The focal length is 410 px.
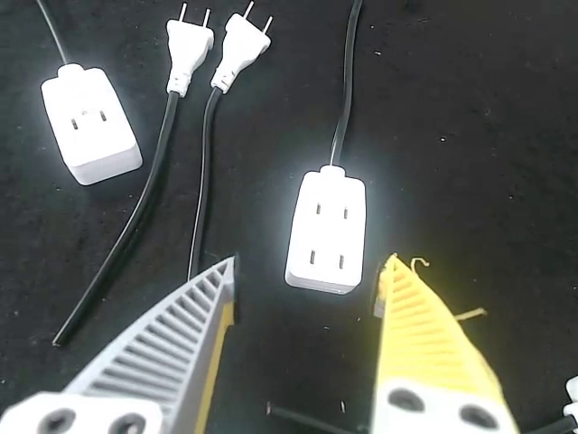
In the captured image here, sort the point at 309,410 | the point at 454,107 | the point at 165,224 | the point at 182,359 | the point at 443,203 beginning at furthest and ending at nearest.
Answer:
the point at 454,107 → the point at 443,203 → the point at 165,224 → the point at 309,410 → the point at 182,359

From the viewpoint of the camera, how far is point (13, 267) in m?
0.173

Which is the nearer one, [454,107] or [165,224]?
[165,224]

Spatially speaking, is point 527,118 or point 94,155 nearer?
point 94,155

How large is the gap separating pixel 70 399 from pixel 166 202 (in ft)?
0.408

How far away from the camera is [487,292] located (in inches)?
7.57

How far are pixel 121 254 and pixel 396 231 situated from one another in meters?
0.128

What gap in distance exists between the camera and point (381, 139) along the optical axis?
9.00 inches

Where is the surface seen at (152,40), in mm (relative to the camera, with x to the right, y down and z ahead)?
(-69, -93, 224)

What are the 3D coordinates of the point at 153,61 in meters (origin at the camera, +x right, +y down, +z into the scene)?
(-0.066, -0.079, 0.217)

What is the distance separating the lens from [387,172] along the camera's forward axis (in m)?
0.219

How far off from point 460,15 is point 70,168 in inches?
10.55

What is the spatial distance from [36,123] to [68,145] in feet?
0.149

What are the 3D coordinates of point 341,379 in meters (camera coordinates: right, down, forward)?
(0.026, 0.068, 0.169)

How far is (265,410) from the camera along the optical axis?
0.528 ft

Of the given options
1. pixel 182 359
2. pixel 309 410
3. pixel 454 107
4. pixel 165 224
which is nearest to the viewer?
pixel 182 359

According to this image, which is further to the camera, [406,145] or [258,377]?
[406,145]

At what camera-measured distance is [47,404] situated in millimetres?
70

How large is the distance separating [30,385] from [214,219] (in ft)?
0.314

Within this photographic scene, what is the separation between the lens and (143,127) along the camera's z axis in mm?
199

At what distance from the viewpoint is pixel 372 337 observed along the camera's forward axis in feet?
0.582

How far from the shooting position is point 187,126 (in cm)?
20.6

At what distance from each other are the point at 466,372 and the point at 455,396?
10 mm
